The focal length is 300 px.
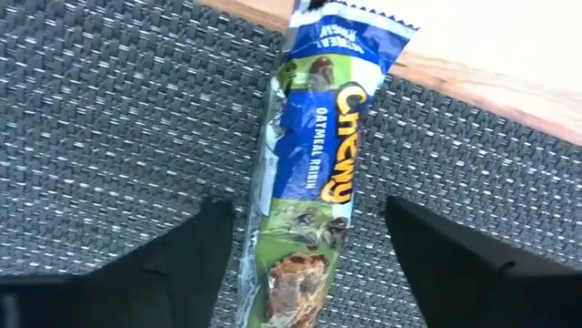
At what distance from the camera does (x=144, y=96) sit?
0.300 feet

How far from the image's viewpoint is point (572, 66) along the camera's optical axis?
89 millimetres

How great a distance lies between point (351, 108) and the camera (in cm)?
7.1

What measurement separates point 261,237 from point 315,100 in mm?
43

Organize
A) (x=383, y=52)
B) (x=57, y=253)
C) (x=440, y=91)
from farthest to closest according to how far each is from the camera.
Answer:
(x=57, y=253), (x=440, y=91), (x=383, y=52)

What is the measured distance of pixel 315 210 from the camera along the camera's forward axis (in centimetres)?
8.0

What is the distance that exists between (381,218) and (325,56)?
6.7cm

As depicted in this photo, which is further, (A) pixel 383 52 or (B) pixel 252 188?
(B) pixel 252 188

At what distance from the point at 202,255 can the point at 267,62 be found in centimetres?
5.7

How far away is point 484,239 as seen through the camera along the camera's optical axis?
0.241ft

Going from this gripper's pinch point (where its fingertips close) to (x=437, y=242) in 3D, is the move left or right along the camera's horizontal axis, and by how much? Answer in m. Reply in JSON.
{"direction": "right", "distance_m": 0.029}

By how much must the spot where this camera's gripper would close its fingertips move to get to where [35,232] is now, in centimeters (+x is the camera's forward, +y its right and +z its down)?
(0.1, -10.6, 0.9)

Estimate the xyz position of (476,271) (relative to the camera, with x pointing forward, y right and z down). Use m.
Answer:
(0.065, 0.042, 0.025)

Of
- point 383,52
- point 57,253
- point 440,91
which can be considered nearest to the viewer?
point 383,52

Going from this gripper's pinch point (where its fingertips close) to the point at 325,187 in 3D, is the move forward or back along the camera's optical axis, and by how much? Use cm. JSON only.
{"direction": "back", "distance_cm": 3.1}

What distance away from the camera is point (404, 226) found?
3.73 inches

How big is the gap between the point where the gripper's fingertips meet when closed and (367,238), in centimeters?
2.3

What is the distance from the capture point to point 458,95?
0.09 m

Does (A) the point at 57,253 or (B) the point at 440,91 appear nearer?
(B) the point at 440,91

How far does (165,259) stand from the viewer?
0.06m

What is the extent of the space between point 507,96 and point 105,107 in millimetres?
127

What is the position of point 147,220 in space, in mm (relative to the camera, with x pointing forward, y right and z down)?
(109, -52, 22)

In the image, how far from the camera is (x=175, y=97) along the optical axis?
0.09 meters

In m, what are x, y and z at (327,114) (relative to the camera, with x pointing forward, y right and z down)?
(0.071, 0.009, -0.011)

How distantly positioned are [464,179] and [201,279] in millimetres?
92
